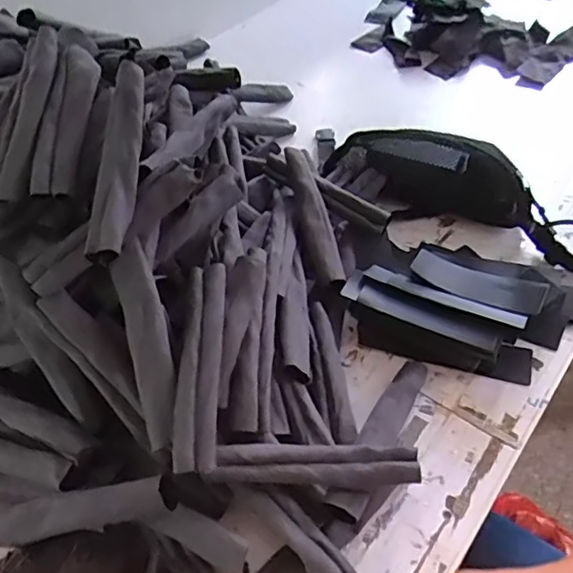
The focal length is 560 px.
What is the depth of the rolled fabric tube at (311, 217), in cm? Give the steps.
Endpoints: (294, 148), (331, 284)
Real span ≈ 16.8 cm
Apparent span = √((331 − 294)² + (284 − 148)²) = 141 px
Depth = focal length × real span / apparent span = 560 × 16.8 / 141 = 66.7 cm
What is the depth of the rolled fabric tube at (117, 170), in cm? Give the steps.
Endpoints: (137, 64), (105, 252)
Real span ≈ 16.6 cm
Apparent span = √((137 − 105)² + (252 − 64)²) = 191 px
Depth = focal length × real span / apparent span = 560 × 16.6 / 191 = 48.7 cm
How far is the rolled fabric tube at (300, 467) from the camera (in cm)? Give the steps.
Endpoints: (217, 459), (421, 472)
Real span ≈ 18.0 cm
Apparent span = √((421 − 217)² + (472 − 459)²) = 204 px
Depth = focal length × real span / apparent span = 560 × 18.0 / 204 = 49.4 cm
